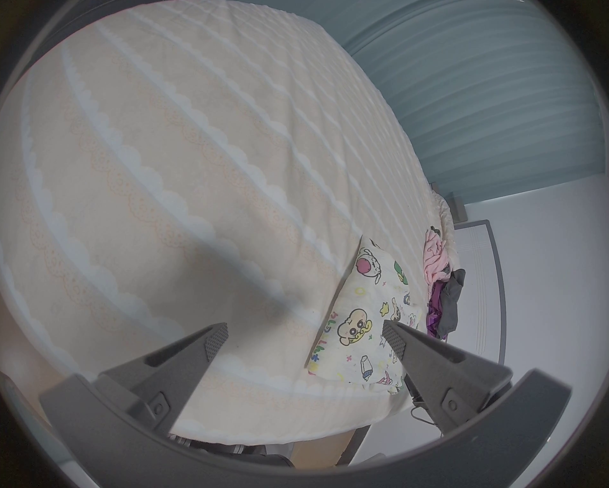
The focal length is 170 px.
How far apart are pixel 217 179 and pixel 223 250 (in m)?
0.064

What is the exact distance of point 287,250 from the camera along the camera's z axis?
17.0 centimetres

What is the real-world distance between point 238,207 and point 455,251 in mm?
1278

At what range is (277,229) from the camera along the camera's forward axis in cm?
16.6

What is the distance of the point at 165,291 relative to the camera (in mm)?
95

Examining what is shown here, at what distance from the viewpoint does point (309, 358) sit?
0.532 ft

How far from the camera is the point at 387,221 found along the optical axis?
349 mm

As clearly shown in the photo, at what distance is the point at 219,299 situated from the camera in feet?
0.393

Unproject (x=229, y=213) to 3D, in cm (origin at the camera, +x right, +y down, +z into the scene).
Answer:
(-6.6, -2.7, 13.6)

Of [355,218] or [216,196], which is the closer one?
[216,196]

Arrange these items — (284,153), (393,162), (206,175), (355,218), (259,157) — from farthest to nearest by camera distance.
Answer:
1. (393,162)
2. (355,218)
3. (284,153)
4. (259,157)
5. (206,175)

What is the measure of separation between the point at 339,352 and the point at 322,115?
14.37 inches

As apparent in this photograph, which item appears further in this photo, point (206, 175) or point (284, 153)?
point (284, 153)

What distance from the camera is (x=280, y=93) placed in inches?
7.74

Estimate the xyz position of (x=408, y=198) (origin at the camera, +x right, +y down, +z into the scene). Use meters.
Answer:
(0.366, -0.160, 0.514)

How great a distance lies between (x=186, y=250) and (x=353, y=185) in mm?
264

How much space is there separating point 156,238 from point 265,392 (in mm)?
165

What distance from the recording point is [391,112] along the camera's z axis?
748 mm

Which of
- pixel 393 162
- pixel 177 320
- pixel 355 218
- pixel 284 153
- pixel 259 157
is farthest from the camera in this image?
pixel 393 162

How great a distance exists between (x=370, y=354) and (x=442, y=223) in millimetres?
1275

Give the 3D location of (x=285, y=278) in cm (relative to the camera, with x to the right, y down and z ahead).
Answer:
(-1.9, 3.5, 16.3)

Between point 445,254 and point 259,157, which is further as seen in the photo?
point 445,254

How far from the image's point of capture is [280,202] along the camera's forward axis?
0.172 meters
